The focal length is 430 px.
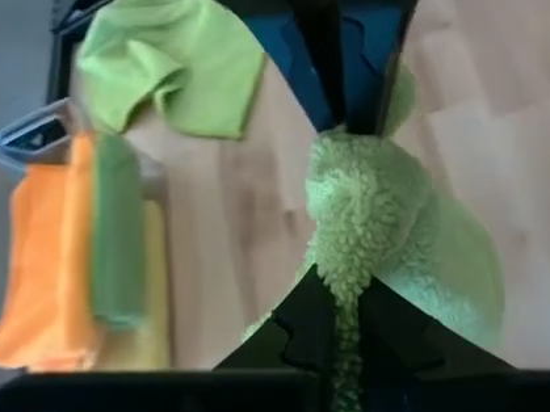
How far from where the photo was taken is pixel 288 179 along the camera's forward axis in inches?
14.37

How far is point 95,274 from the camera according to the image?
0.323 meters

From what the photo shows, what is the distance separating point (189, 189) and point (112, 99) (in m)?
0.174

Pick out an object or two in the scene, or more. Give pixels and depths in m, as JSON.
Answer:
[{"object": "green folded towel", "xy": [117, 231], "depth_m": 0.347}]

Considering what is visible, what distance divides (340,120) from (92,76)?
487 millimetres

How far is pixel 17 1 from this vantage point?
8.416 feet

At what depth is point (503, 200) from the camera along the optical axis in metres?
0.279

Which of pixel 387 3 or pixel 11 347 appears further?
pixel 11 347

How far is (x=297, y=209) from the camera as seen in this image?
13.86 inches

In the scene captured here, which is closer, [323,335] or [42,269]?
[323,335]

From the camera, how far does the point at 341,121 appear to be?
0.125 m

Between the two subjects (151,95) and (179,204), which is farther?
(151,95)

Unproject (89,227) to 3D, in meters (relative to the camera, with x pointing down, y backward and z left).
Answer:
(0.017, -0.340, 0.144)

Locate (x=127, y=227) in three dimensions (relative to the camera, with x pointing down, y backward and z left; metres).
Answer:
(0.018, -0.360, 0.122)

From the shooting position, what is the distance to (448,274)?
0.398 ft

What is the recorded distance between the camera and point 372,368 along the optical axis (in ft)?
0.243

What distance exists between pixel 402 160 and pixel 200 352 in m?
0.298

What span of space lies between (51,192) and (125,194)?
90 mm
